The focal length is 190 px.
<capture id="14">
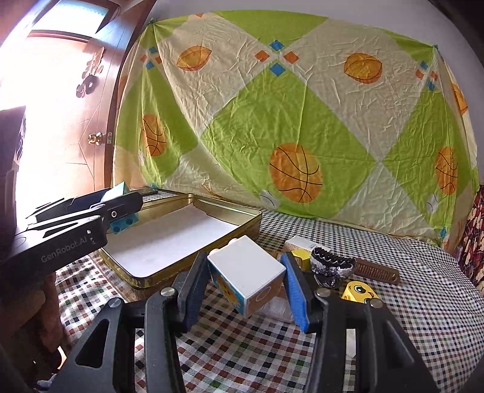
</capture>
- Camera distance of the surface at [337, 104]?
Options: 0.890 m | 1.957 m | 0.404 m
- 0.404 m
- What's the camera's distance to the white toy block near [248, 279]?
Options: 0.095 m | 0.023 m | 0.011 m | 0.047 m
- 0.095 m
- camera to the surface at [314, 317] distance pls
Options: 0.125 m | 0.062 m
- 0.062 m
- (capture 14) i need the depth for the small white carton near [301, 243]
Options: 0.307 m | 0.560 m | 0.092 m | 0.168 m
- 0.307 m
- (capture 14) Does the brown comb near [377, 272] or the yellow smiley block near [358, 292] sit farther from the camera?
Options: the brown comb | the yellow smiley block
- the brown comb
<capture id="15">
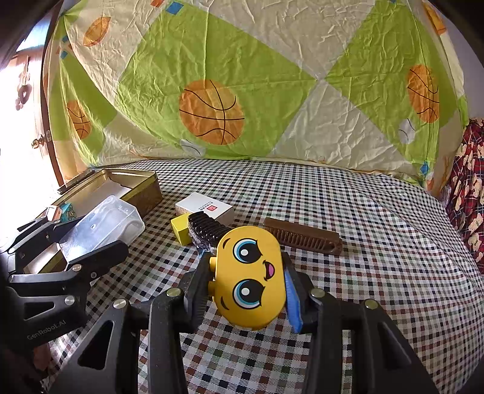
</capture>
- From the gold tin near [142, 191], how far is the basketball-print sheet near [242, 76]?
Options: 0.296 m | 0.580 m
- 0.296 m
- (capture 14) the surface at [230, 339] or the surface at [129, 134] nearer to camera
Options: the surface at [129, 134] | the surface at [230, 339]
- the surface at [230, 339]
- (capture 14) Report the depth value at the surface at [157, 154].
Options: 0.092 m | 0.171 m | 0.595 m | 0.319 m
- 0.595 m
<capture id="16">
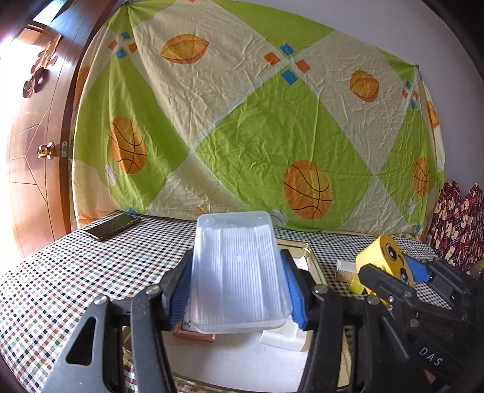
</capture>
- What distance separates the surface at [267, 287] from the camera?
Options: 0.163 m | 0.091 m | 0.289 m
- 0.091 m
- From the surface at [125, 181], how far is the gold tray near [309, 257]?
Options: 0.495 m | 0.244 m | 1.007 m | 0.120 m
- 0.495 m
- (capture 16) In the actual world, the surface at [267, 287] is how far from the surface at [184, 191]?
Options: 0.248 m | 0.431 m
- 0.431 m
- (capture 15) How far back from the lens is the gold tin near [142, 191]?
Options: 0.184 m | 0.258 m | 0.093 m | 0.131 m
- 0.258 m
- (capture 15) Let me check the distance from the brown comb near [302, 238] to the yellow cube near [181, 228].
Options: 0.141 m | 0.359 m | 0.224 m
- 0.141 m
